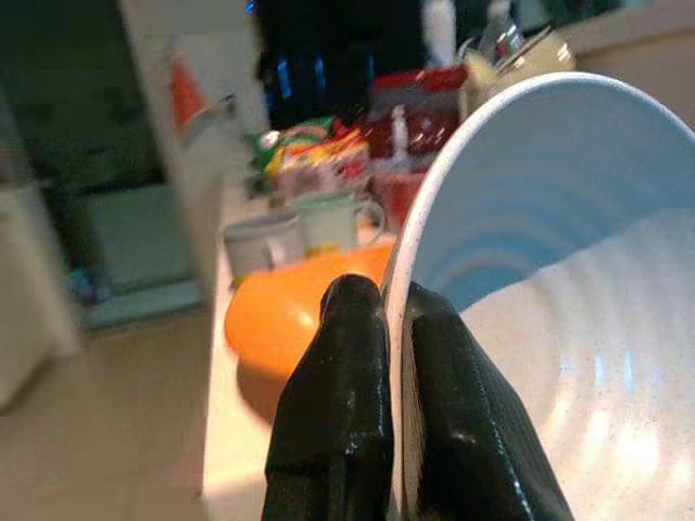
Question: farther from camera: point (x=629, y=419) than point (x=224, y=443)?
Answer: nope

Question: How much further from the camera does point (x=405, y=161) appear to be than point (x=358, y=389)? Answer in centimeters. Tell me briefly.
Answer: 60.0 cm behind.

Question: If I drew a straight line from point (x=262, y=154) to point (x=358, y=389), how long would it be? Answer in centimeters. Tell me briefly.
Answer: Around 63.9 cm, point to point.

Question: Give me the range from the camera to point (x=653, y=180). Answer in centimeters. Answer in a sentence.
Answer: That's 13.9 cm.

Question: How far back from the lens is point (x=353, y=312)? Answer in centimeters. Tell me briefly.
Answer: Looks like 7.5 cm.

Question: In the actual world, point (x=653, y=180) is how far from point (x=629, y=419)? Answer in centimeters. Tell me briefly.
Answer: 8.1 cm or so.

